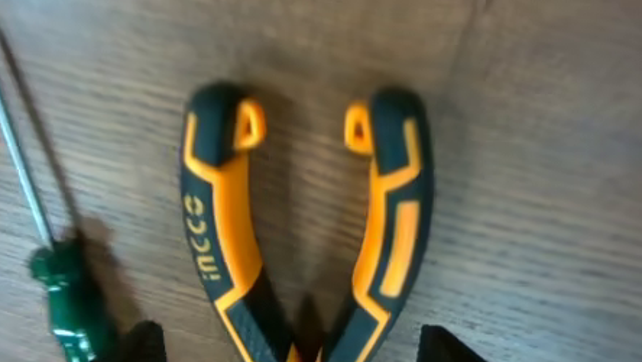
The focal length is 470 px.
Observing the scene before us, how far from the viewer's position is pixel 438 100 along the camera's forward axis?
0.12 meters

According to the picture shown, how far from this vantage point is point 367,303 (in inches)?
4.79

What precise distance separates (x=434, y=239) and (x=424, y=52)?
52mm

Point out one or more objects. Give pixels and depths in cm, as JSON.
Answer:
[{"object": "green screwdriver", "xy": [51, 255], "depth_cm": 13.7}, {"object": "pliers", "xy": [240, 251], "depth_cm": 12.2}]

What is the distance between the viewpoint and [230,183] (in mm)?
114

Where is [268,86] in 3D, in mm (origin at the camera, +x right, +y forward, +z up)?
(-14, 123, 25)

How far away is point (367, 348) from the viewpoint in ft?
0.42

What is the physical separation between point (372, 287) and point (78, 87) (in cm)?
9.7

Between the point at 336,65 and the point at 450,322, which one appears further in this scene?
the point at 450,322

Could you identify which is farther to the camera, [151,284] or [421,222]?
[151,284]

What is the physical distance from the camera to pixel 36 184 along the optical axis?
138 millimetres

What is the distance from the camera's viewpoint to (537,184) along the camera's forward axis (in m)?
0.13

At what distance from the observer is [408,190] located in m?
0.11

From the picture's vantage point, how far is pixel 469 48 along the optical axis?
117 millimetres

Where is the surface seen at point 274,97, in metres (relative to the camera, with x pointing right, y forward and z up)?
(-0.013, 0.124, 0.022)

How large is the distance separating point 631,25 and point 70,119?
0.483 feet

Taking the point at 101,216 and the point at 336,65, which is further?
the point at 101,216
